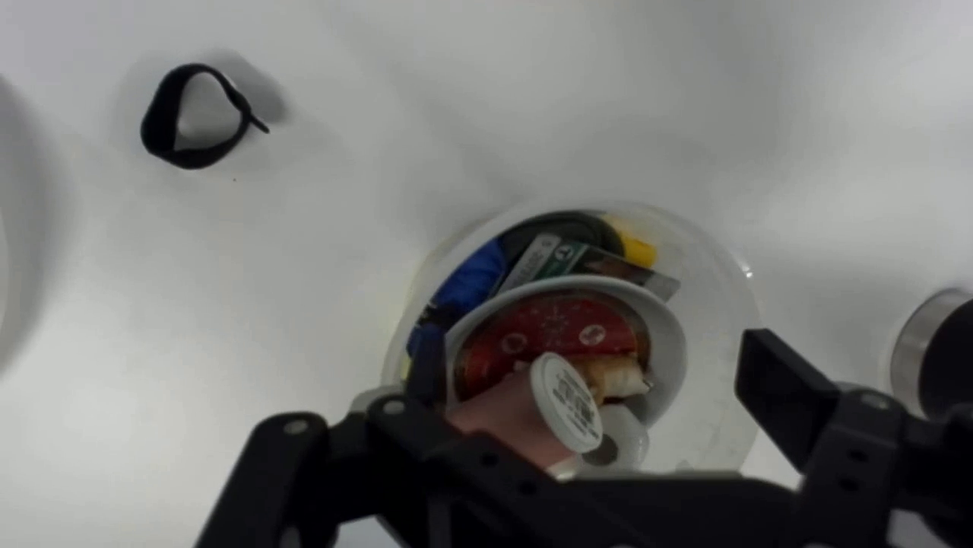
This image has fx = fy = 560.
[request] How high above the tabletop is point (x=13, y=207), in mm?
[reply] Measured up from the tabletop, point (x=13, y=207) is at 0 mm.
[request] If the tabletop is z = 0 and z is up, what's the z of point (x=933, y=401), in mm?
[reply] Point (x=933, y=401) is 21 mm above the tabletop.
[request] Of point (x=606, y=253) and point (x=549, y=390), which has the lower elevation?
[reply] Of point (x=606, y=253) and point (x=549, y=390), point (x=606, y=253) is lower.
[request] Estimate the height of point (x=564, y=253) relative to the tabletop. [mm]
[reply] Relative to the tabletop, the height of point (x=564, y=253) is 17 mm.
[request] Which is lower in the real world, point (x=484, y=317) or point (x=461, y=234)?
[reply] Of point (x=484, y=317) and point (x=461, y=234), point (x=461, y=234) is lower.
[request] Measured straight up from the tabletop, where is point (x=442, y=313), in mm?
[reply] Point (x=442, y=313) is 15 mm above the tabletop.
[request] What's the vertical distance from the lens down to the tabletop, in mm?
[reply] The lens's height over the tabletop is 203 mm.
